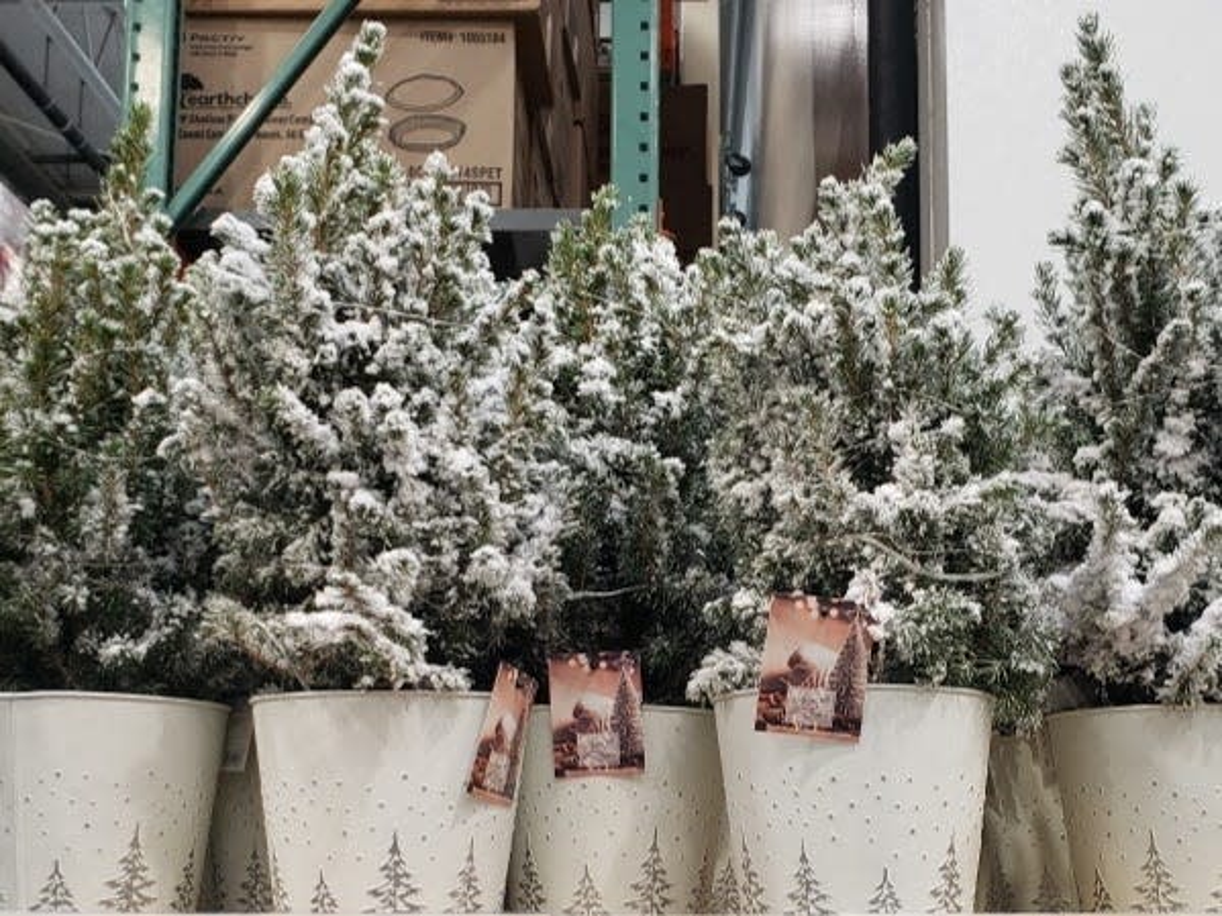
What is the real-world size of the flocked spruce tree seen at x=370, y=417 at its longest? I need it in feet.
2.0 feet

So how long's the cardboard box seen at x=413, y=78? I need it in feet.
1.8 feet

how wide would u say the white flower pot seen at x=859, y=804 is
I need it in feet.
0.7 feet

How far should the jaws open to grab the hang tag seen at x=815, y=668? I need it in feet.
0.3 feet

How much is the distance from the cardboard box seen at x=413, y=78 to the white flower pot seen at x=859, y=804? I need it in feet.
6.4 feet

